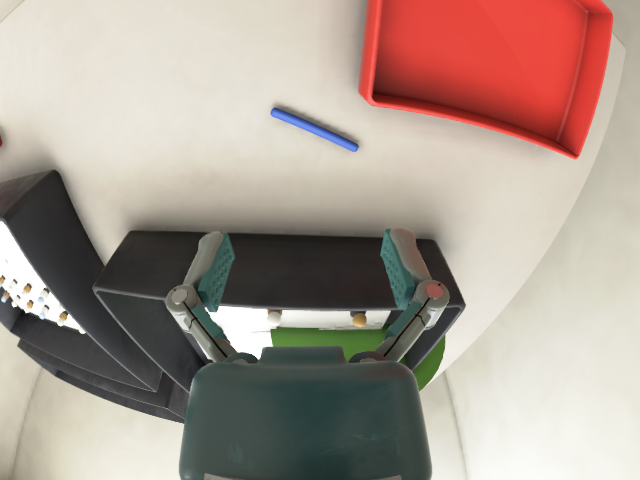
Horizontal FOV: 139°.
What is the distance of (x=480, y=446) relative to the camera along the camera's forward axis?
1200mm

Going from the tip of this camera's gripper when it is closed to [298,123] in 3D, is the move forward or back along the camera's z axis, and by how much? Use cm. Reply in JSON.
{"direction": "forward", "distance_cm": 12.6}

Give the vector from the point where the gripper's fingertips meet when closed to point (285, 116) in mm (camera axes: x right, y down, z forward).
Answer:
(-28, -123, 121)

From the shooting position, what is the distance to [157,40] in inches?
7.05

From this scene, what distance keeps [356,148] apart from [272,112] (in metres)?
0.095

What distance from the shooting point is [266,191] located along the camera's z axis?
1.011ft

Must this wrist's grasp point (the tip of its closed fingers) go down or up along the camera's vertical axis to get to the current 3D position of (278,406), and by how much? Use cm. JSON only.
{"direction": "down", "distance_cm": 3.5}

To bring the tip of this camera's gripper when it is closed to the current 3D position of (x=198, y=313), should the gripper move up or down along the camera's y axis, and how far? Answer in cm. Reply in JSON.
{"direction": "down", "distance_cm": 2.4}

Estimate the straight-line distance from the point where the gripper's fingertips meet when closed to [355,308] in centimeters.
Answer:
16.6

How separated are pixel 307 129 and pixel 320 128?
0.043 ft

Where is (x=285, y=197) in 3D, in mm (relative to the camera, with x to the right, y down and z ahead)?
(-42, -51, 315)

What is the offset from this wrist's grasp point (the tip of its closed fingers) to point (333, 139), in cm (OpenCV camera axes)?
(2.0, -10.5, 13.8)

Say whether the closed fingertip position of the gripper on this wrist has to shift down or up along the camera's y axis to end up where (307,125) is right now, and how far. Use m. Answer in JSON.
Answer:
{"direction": "up", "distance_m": 0.116}

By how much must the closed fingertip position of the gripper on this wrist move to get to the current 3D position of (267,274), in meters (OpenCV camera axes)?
(-0.053, 0.038, 0.171)

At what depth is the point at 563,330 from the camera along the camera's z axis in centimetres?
83.4

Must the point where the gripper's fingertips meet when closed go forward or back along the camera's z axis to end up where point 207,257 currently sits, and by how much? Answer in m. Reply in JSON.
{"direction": "back", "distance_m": 0.020}

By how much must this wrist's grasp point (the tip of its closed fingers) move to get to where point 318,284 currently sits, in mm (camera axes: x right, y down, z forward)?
(5, 48, 165)

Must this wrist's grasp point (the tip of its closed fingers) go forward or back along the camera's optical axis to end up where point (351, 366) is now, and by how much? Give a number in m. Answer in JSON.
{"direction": "back", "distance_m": 0.062}

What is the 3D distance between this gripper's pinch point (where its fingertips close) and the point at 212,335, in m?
0.060
